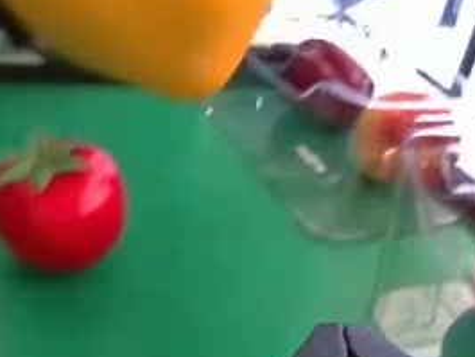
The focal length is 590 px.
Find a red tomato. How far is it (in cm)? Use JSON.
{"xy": [60, 187], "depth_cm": 27.8}
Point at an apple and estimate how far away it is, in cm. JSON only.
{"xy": [323, 74], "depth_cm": 49.3}
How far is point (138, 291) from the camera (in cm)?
31.9
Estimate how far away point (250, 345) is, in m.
0.303
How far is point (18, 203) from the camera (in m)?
0.272
